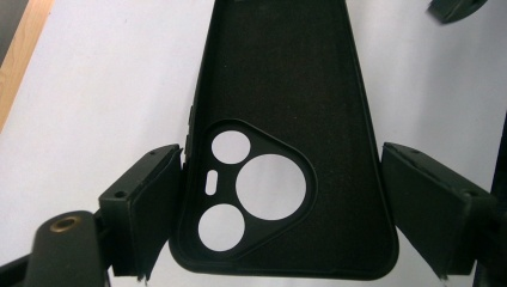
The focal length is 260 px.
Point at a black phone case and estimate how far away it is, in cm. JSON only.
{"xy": [280, 91], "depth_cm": 11.5}
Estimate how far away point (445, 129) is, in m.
0.189
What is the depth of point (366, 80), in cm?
21.1
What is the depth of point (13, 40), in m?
0.389
